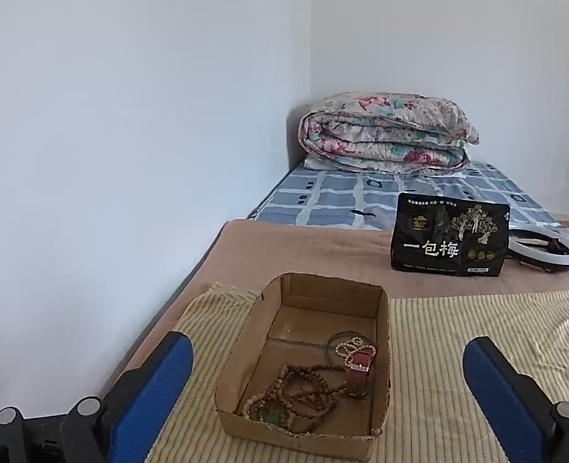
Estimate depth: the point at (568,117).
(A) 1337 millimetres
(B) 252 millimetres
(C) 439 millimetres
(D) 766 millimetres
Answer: A
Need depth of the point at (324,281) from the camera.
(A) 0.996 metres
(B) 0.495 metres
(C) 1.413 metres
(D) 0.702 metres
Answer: B
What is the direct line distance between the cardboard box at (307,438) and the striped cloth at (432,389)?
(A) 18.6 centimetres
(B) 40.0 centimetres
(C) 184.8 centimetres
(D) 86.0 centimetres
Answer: A
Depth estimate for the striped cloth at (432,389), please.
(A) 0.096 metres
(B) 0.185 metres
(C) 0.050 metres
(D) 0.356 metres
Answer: D
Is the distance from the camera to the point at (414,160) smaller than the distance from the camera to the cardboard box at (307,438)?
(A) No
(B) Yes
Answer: A
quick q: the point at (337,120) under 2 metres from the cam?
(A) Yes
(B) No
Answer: A
